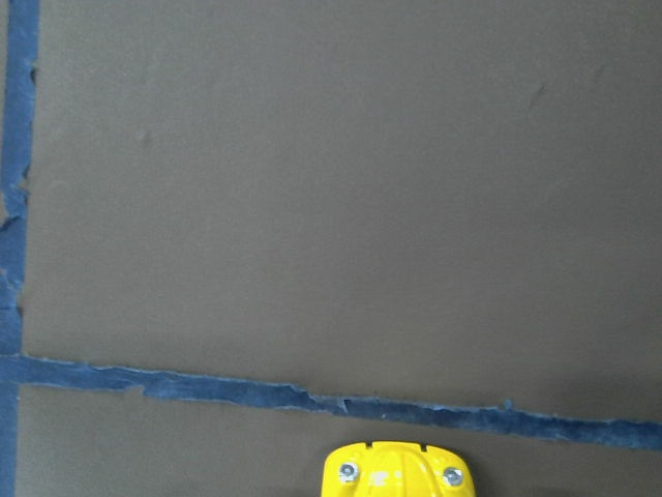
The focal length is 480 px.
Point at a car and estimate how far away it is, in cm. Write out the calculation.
Pixel: (364, 468)
Edge pixels: (324, 469), (468, 469)
Size in pixels = 468 - 324 = 144 px
Actual size ≈ 4.4 cm
Depth = focal length × actual size / size in pixels = 480 × 4.4 / 144 = 14.7 cm
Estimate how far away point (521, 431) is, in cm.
16.0
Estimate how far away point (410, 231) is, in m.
0.16
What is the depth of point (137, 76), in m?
0.15
